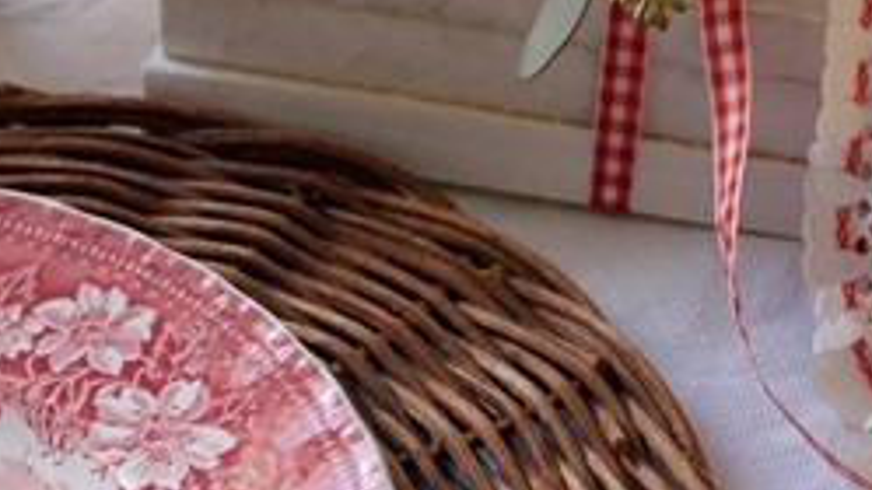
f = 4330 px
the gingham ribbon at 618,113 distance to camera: 1.022m
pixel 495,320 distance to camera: 0.973m
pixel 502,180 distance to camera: 1.032m
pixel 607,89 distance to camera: 1.021m
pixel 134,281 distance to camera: 0.950m
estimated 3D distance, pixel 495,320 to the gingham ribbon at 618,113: 0.071m
